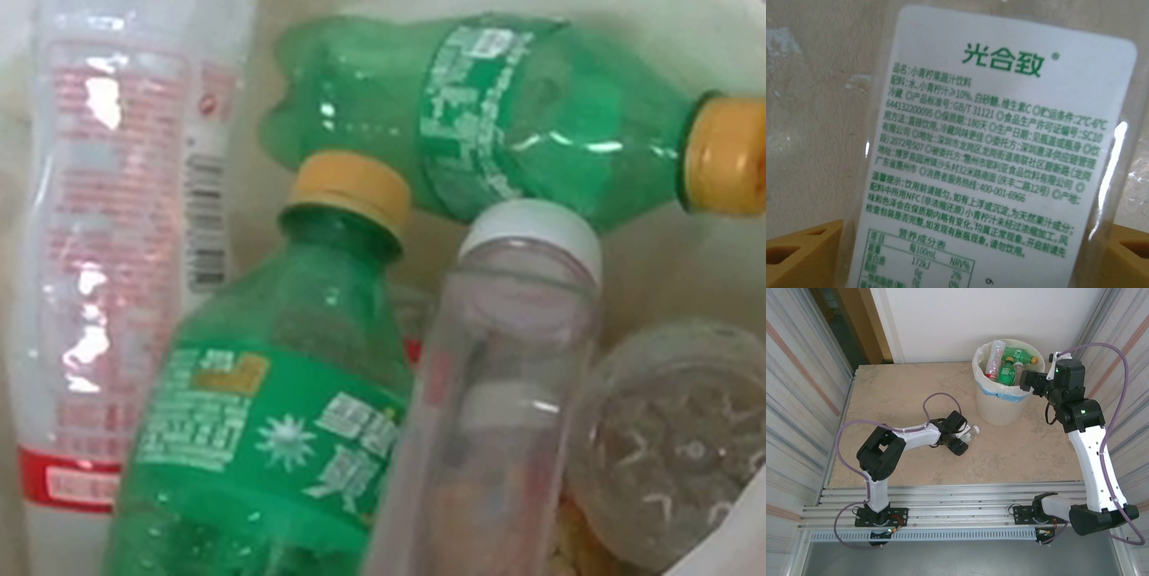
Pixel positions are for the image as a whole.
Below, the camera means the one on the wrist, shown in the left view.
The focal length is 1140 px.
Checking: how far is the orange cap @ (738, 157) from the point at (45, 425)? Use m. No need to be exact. 0.18 m
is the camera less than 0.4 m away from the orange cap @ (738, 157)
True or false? true
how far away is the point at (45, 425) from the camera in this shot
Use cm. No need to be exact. 29 cm
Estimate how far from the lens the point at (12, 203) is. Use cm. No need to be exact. 35 cm
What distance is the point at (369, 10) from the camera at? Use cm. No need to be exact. 36 cm
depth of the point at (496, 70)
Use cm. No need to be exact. 30 cm
